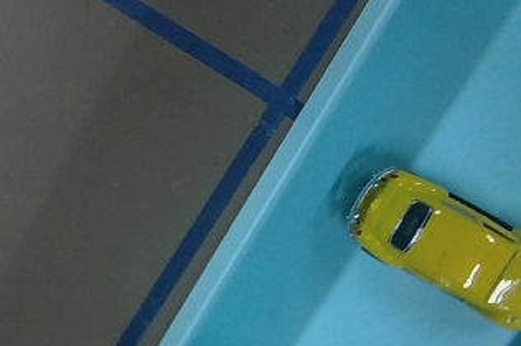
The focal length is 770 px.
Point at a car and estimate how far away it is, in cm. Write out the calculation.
Location: (411, 223)
Endpoints: (435, 284), (477, 208)
Size in pixels = √((477 - 435)² + (284 - 208)²) = 87 px
Actual size ≈ 4.3 cm
Depth = focal length · actual size / size in pixels = 770 · 4.3 / 87 = 38.1 cm
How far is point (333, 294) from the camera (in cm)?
40.9
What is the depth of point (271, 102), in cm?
39.4
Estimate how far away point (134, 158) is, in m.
0.406
